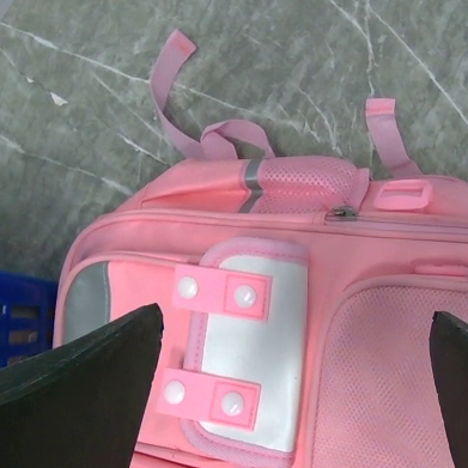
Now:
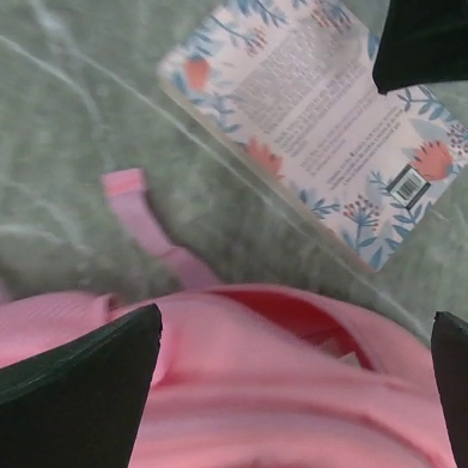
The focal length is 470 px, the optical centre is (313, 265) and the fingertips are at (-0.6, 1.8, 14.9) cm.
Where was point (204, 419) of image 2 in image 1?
[461, 229]
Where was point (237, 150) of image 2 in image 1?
out of view
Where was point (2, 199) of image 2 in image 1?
[291, 101]
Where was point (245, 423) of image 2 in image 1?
out of view
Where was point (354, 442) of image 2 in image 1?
out of view
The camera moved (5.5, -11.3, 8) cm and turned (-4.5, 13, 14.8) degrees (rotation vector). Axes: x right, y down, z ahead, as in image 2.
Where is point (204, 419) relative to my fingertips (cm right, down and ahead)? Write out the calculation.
Match in image 1: (461, 229)
Lens distortion: small
Without the rotation = (461, 229) rotated by (4.5, -13, -14.8) degrees = (334, 172)
Disparity in y = 172 − 419 = -247 px
Pixels from centre = 172 − 265 = -93 px
Depth = (focal length × move down − pixels from centre × move ahead) / disparity = (470 × (-11.3) − (-93) × 8) / (-247) = (-5311 − (-744)) / (-247) = -4567 / (-247) = 18.5 cm
Right of the camera = (x − centre x) × depth / focal length = (204 − 313) × 18.5 / 470 = -4.3 cm
Down from the camera = (y − centre y) × depth / focal length = (419 − 265) × 18.5 / 470 = 6.1 cm
From the fingertips = (right, down, depth) − fingertips = (-4.3, 6.1, 18.5) − (-0.6, 1.8, 14.9) = (-3.7, 4.3, 3.6) cm
Would closing now pinch that exact spot? no
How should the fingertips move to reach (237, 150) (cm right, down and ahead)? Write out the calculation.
Match in image 1: out of view, so can't triangulate
Depth by eye ≈ 33.5 cm
Right of the camera = (x − centre x) × depth / focal length = (237 − 313) × 33.5 / 470 = -5.4 cm
Down from the camera = (y − centre y) × depth / focal length = (150 − 265) × 33.5 / 470 = -8.2 cm
From the fingertips = (right, down, depth) − fingertips = (-5.4, -8.2, 33.5) − (-0.6, 1.8, 14.9) = (-4.8, -10.0, 18.6) cm
Would closing now pinch that exact spot? no
